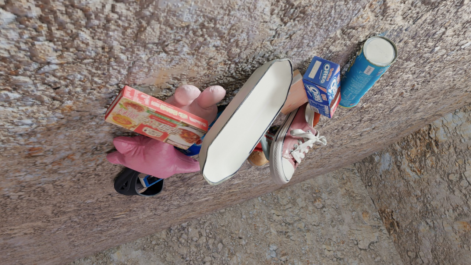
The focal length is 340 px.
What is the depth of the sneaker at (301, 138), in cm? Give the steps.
Edge pixels: (308, 103), (277, 183)
Physical size across the line of sight ≈ 20.7 cm
Size in pixels = √((308 - 277)² + (183 - 103)²) = 86 px
Depth = focal length × physical size / size in pixels = 340 × 20.7 / 86 = 81.8 cm
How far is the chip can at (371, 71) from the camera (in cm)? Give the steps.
Edge pixels: (394, 43), (339, 105)
Physical size across the line of sight ≈ 18.8 cm
Size in pixels = √((394 - 339)² + (105 - 43)²) = 83 px
Depth = focal length × physical size / size in pixels = 340 × 18.8 / 83 = 77.0 cm
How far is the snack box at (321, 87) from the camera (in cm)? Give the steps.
Edge pixels: (321, 58), (321, 114)
Physical size across the line of sight ≈ 12.4 cm
Size in pixels = 114 - 58 = 56 px
Depth = focal length × physical size / size in pixels = 340 × 12.4 / 56 = 75.3 cm
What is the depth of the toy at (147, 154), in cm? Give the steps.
Edge pixels: (112, 141), (200, 170)
Physical size across the line of sight ≈ 19.2 cm
Size in pixels = √((200 - 112)² + (170 - 141)²) = 93 px
Depth = focal length × physical size / size in pixels = 340 × 19.2 / 93 = 70.2 cm
